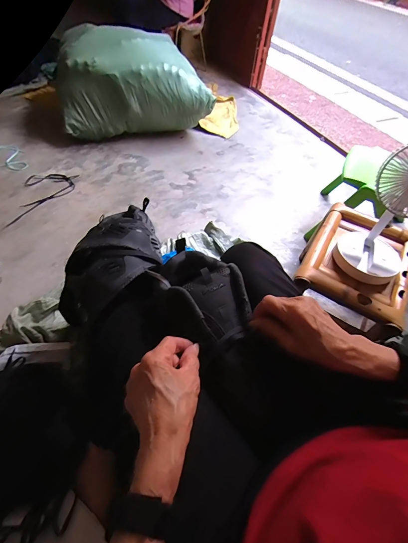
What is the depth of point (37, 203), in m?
1.180
